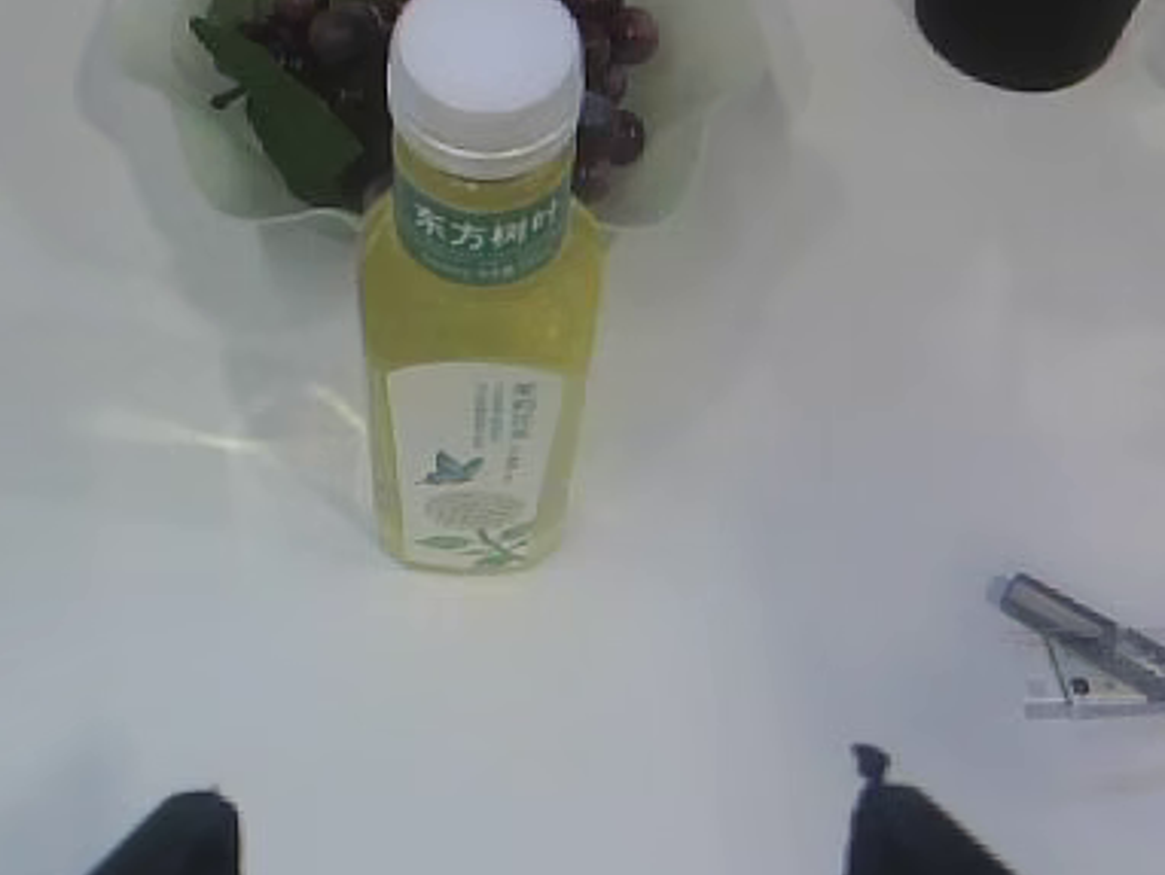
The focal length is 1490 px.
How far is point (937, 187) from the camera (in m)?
0.556
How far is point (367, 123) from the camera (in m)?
0.485
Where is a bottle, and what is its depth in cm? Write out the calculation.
Position in the image: (483, 248)
Edges: (361, 272), (602, 272)
Span in the image = 602 - 361 = 241 px
Physical span ≈ 5.8 cm
Depth = focal length * physical span / span in the image = 1490 * 5.8 / 241 = 35.9 cm
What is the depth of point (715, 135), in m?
0.563
